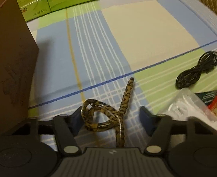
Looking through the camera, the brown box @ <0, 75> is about 0.117 m away.
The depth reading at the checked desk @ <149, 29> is 0.233 m.
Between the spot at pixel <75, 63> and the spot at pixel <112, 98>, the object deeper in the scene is the spot at pixel <75, 63>.
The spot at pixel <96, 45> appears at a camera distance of 0.220 m.
